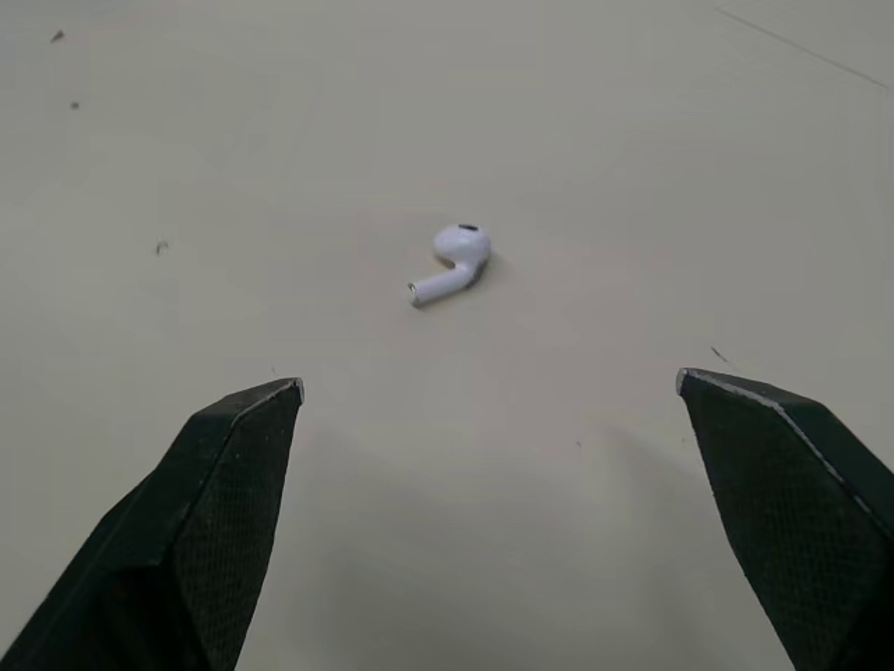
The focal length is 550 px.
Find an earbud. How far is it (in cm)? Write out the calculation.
Position in the image: (464, 245)
Edge pixels: (433, 300), (474, 227)
Apparent size = √((474 − 433)² + (300 − 227)²) = 84 px
Actual size ≈ 2.6 cm
Distance = focal length × actual size / apparent size = 550 × 2.6 / 84 = 17.0 cm
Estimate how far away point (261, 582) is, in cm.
8.0
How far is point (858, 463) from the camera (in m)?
0.064
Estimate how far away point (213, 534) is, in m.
0.063
